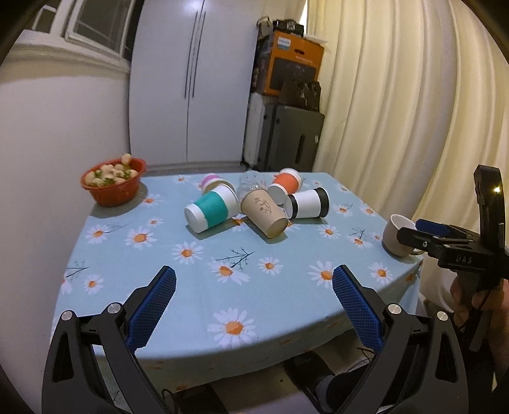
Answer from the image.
Question: Toward the tan cup located at (262, 210), how far does the orange cup located at (287, 183) need to go in each camera direction: left/right, up/down, forward/back? In centimeters, please.
Answer: left by 6.5 centimetres, down by 7.0 centimetres, back by 11.1 centimetres

Question: Is the tan cup located at (262, 210) less than 8 centimetres wide? Answer yes or no.
Answer: yes

